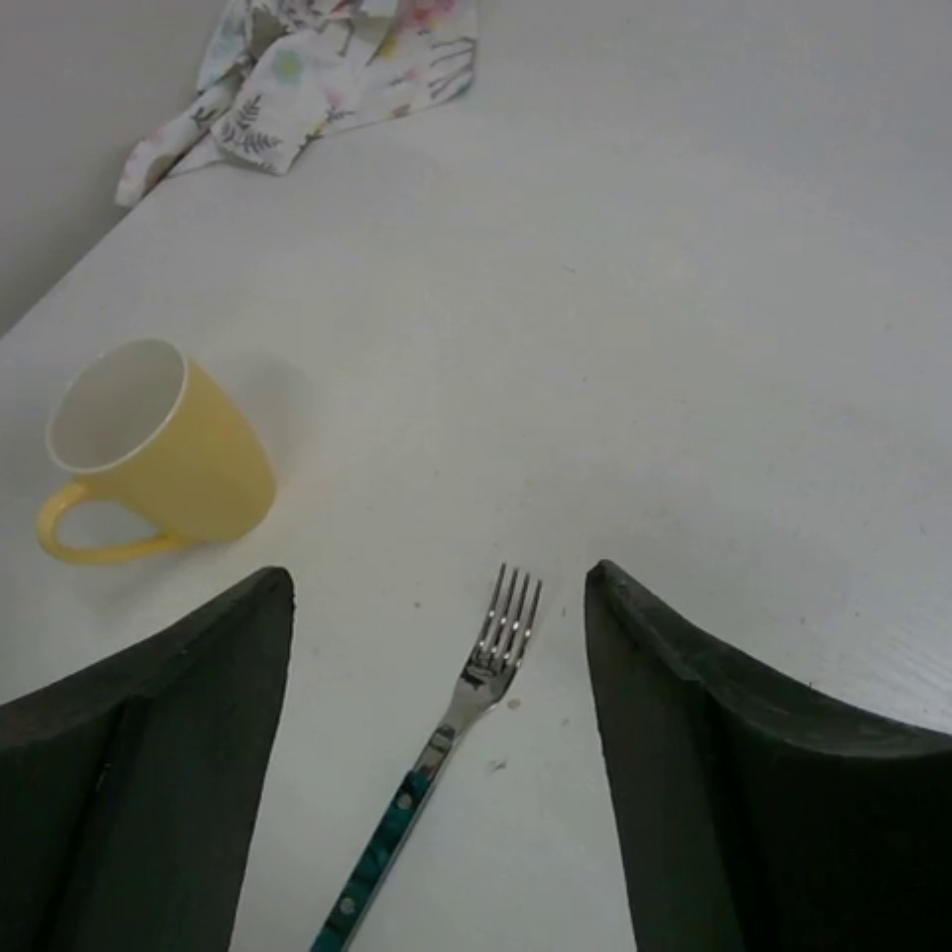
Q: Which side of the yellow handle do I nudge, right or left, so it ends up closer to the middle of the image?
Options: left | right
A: left
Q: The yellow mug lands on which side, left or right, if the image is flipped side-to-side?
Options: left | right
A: right
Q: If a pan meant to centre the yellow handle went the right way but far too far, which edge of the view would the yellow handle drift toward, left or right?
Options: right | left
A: right
